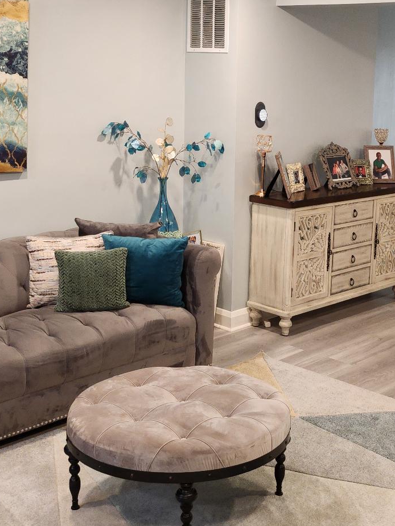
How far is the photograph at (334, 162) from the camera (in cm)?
638.8
